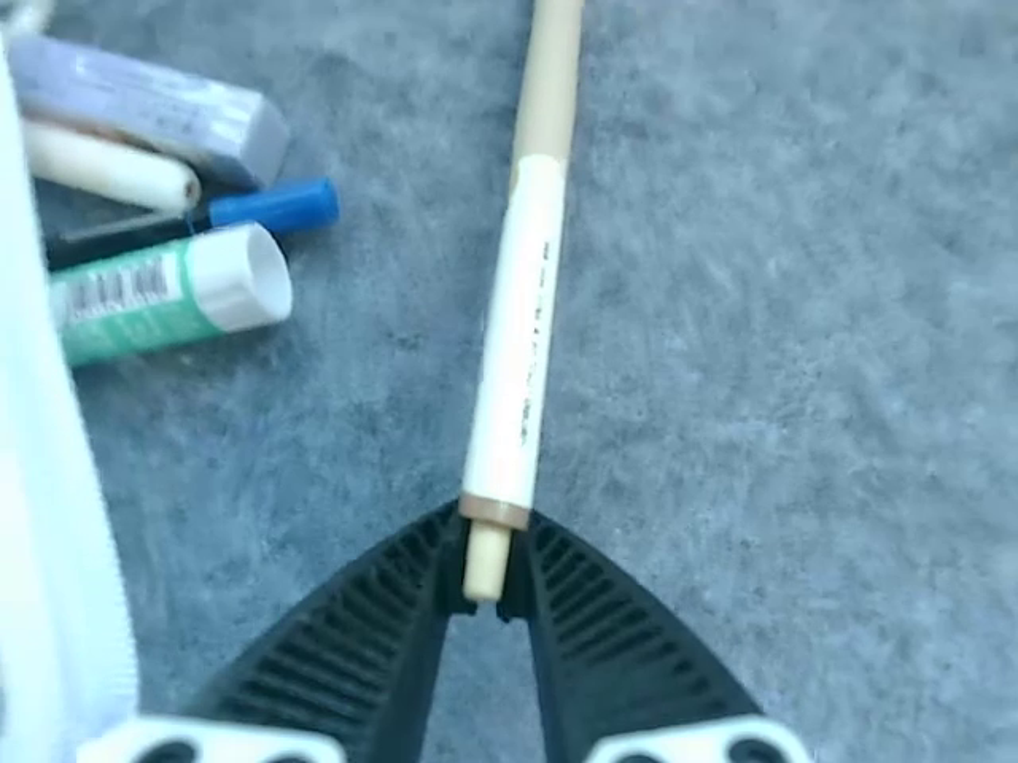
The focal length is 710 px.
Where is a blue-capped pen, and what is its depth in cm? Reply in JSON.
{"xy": [272, 207], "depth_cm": 15.2}
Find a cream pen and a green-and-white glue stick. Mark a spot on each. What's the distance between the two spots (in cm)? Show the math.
Cream pen: pixel (104, 169), depth ≈ 15.4 cm
Green-and-white glue stick: pixel (169, 294), depth ≈ 14.3 cm
Difference in the image plane ≈ 3.4 cm
Depth difference = 15.4 - 14.3 = 1.1 cm
Distance = √(difference in the image plane² + depth difference²) = √(3.4² + 1.1²) = 3.6 cm
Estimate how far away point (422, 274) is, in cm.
15.5
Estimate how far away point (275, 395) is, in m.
0.154
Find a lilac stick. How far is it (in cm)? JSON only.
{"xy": [153, 107], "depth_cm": 15.2}
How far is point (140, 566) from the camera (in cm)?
15.0
